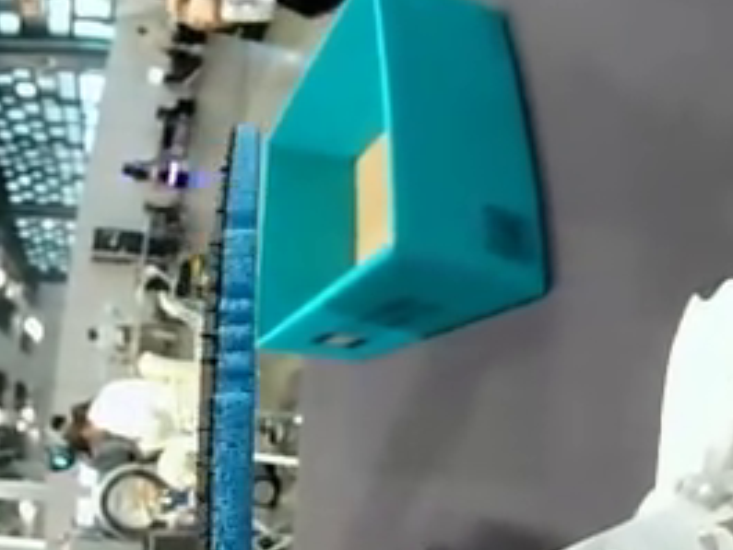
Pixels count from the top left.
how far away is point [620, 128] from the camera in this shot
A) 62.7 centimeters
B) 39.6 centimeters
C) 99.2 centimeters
B)
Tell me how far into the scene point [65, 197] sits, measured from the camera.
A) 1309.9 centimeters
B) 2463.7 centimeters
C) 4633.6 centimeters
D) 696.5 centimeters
D)
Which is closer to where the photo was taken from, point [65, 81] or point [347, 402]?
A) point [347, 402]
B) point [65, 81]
A)
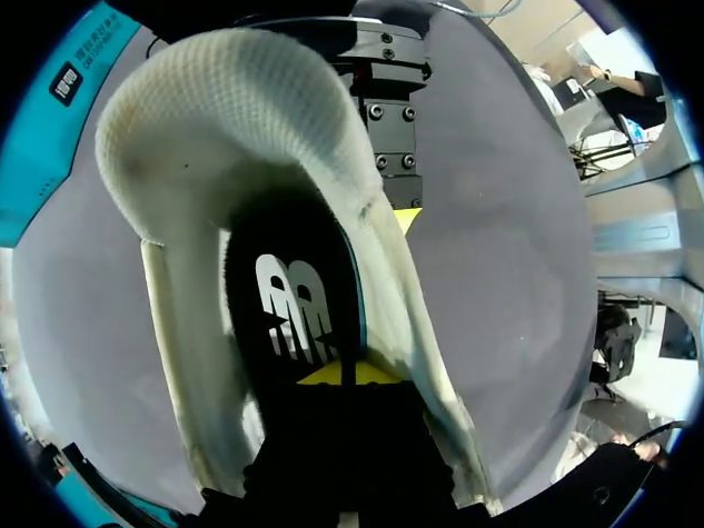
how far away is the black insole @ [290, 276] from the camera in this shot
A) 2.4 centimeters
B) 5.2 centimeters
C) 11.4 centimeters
C)
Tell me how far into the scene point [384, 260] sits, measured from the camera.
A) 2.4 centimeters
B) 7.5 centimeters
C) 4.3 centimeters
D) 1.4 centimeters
B)
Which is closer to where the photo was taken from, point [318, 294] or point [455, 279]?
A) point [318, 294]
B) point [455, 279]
A)
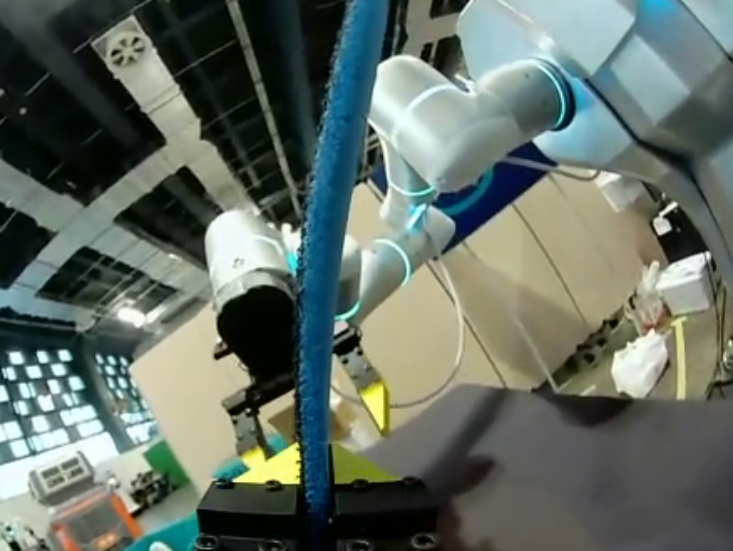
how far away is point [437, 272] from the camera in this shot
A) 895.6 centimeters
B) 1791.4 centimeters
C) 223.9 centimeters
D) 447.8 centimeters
C)
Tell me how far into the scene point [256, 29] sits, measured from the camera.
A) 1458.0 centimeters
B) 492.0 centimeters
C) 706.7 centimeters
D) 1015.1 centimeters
B)
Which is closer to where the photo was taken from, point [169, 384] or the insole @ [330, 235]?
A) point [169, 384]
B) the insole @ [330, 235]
B)
